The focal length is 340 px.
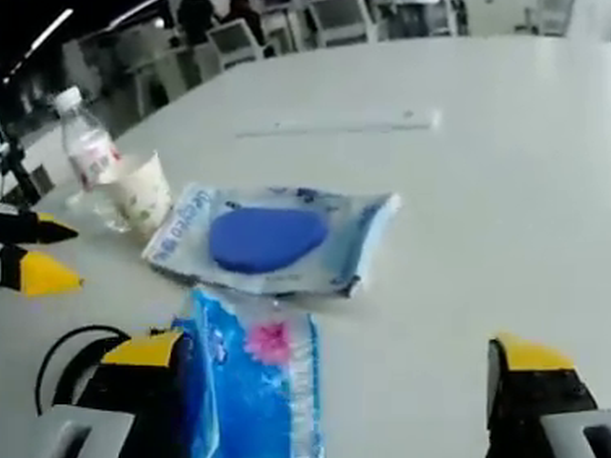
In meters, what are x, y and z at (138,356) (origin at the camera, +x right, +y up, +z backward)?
(-0.052, -0.041, -0.093)

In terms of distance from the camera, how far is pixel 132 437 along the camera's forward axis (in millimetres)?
59

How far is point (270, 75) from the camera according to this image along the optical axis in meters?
0.811

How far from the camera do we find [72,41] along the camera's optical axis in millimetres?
3499

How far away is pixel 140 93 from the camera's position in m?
4.301

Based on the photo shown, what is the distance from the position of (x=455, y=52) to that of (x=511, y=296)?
642 mm

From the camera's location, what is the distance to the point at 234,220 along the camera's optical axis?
0.309m

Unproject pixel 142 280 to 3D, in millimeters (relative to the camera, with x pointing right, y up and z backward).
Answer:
(-152, -50, -292)

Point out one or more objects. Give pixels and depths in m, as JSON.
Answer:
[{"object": "bright blue pouch", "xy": [249, 398], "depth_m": 0.173}, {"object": "white table", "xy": [574, 184], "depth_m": 0.233}]

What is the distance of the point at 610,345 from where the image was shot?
5.10 inches

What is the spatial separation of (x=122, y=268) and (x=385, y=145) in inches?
12.38

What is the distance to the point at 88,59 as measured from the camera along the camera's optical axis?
12.427ft

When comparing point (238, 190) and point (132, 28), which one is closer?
point (238, 190)

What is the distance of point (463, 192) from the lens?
272 millimetres

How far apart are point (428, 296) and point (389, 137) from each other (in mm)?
233

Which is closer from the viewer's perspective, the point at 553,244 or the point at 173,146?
the point at 553,244

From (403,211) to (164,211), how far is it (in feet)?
0.755

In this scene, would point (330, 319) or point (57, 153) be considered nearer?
point (330, 319)
